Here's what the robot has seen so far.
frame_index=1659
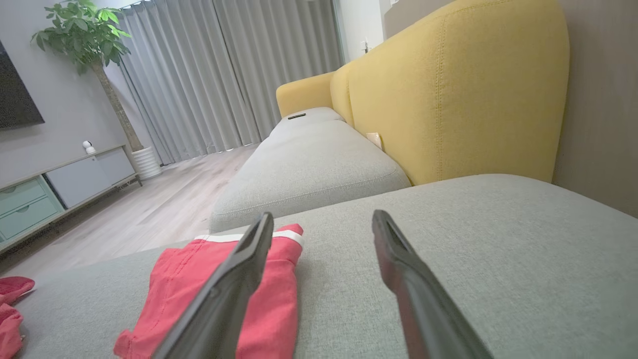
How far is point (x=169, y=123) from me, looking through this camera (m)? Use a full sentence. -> The range from the camera to point (x=169, y=123) is 3.56 m.
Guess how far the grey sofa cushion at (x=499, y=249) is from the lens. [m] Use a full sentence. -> Along the camera's viewing axis, the grey sofa cushion at (x=499, y=249) is 0.26 m out.
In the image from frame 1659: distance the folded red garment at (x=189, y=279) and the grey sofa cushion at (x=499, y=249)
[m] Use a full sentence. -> The Euclidean distance from the folded red garment at (x=189, y=279) to the grey sofa cushion at (x=499, y=249) measures 0.32 m.
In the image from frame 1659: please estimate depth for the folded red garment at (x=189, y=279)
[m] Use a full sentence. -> Seen from the camera, the folded red garment at (x=189, y=279) lies at a depth of 0.24 m.
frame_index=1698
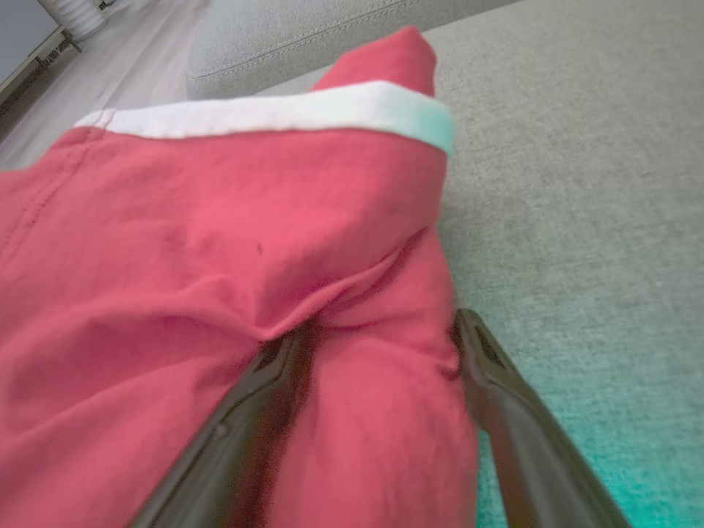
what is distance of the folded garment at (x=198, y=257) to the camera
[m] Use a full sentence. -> The photo places the folded garment at (x=198, y=257) at a depth of 0.10 m.
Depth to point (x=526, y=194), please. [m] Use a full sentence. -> Point (x=526, y=194) sits 0.12 m from the camera.
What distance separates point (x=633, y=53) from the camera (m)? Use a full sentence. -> Point (x=633, y=53) lies at roughly 0.15 m from the camera.
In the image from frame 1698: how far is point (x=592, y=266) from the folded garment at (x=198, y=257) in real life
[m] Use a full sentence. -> The vector from the folded garment at (x=198, y=257) to point (x=592, y=266) has a length of 0.11 m.
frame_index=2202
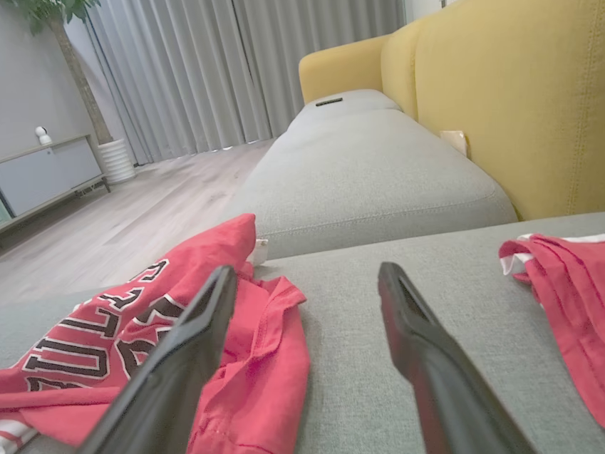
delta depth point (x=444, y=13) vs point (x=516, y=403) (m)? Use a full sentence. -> Behind point (x=516, y=403), at a greater camera distance, sits point (x=444, y=13), by 0.87 m.
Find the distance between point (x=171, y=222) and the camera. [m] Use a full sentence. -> The depth of point (x=171, y=222) is 1.90 m.
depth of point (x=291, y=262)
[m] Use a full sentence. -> In camera coordinates, point (x=291, y=262) has a depth of 0.41 m.
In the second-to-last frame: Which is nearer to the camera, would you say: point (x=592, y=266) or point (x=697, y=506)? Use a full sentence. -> Weighing point (x=592, y=266) against point (x=697, y=506) for camera distance, the nearer is point (x=697, y=506).
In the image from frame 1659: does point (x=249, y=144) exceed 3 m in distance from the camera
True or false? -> True
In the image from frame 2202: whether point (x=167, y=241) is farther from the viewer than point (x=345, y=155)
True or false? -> True
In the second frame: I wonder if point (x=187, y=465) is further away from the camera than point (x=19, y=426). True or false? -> False
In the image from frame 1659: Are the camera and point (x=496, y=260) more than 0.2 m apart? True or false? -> True
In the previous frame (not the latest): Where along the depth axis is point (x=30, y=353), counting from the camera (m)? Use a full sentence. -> The photo places point (x=30, y=353) at a depth of 0.09 m.
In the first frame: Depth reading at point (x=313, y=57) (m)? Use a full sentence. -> The estimated depth of point (x=313, y=57) from the camera is 3.32 m.
